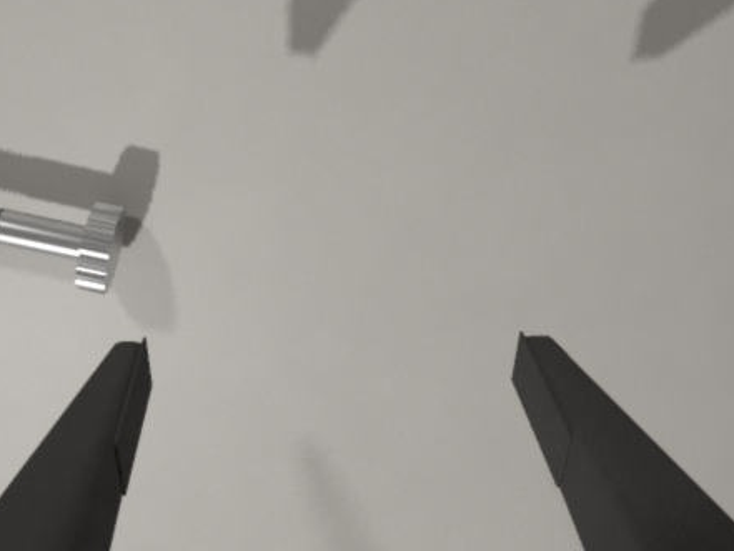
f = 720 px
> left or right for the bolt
Left.
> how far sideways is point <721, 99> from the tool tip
Right: 4.8 inches.
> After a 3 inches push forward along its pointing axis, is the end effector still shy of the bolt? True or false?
False.
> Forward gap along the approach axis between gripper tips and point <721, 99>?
2.9 inches.
